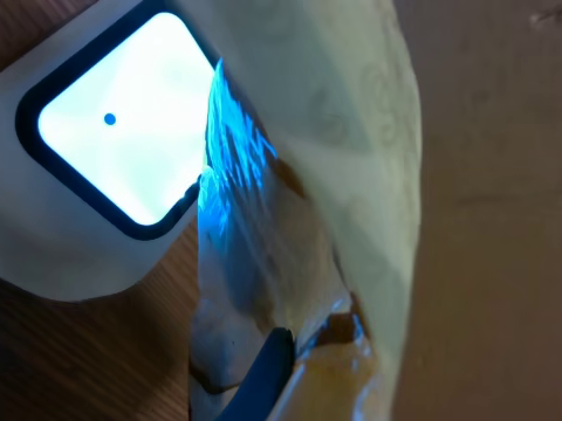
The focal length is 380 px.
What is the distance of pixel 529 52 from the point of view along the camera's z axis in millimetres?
167

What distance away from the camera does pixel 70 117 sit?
0.132 meters

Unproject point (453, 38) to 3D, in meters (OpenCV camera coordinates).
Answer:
(0.083, -0.083, 0.176)

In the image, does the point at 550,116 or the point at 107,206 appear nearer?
the point at 107,206

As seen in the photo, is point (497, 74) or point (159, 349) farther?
point (159, 349)

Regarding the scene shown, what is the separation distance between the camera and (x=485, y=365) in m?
0.326

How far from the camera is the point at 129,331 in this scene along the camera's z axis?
21.6cm

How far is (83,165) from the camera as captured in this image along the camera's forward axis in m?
0.137

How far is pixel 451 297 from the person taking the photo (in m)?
0.287

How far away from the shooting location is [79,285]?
6.26 inches

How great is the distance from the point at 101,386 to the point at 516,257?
258 mm

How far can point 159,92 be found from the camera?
0.499 ft

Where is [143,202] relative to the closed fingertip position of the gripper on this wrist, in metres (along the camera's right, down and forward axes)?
(-0.059, -0.038, 0.060)

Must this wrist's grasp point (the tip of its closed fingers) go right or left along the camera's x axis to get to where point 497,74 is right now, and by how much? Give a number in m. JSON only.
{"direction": "right", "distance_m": 0.100}

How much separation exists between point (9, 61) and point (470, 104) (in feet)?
0.736

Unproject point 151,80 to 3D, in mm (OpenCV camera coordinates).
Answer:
(-50, -51, 149)

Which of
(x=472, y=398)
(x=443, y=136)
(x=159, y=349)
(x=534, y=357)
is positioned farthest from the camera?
(x=472, y=398)

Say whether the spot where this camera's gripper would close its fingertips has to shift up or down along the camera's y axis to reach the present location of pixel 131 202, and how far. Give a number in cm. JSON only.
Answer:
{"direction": "up", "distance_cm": 3.7}

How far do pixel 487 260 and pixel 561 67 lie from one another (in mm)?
132

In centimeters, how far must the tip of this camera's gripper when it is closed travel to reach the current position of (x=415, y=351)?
30.2

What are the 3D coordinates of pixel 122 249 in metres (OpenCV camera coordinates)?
(-0.062, 0.015, 0.152)

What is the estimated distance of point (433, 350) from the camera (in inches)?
13.38

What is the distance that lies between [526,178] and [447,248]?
73 mm

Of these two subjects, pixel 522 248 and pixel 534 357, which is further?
pixel 534 357

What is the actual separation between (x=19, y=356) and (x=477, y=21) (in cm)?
25.4

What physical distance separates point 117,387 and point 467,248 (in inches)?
9.04

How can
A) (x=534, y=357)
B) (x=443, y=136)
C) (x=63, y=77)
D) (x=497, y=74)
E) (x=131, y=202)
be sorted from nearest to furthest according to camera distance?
1. (x=63, y=77)
2. (x=131, y=202)
3. (x=497, y=74)
4. (x=443, y=136)
5. (x=534, y=357)
